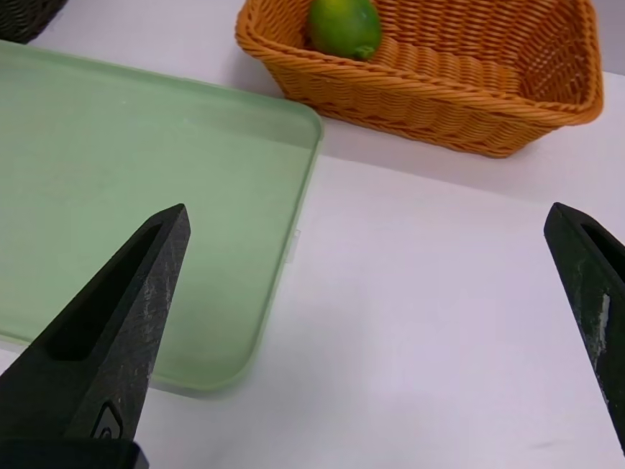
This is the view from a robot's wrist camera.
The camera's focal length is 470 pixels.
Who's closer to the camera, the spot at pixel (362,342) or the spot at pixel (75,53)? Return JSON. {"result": "spot at pixel (362,342)"}
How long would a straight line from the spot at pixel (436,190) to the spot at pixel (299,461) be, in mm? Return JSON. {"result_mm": 243}
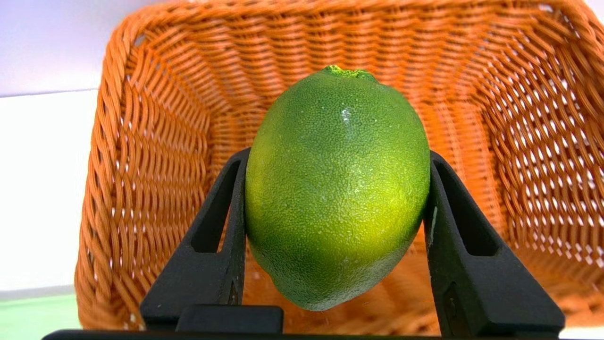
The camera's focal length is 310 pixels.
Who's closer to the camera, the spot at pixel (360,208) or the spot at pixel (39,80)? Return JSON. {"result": "spot at pixel (360,208)"}
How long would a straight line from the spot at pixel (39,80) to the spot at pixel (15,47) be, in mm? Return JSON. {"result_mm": 38}
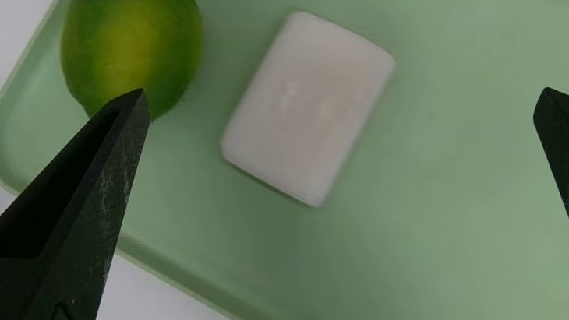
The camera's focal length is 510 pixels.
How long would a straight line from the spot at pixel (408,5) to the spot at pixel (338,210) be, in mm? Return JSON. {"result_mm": 120}
